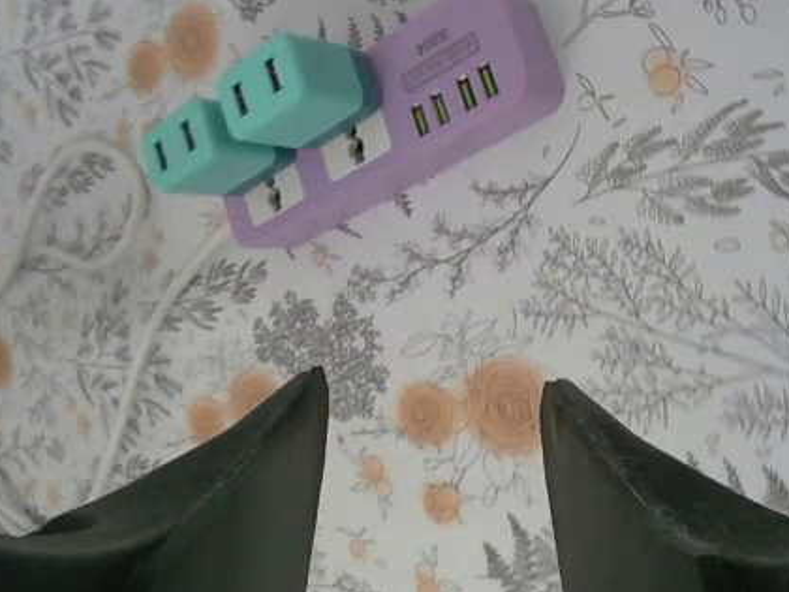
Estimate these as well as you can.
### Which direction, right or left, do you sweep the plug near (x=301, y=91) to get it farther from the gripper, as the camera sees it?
left

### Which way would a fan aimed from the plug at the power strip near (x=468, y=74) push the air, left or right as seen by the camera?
right

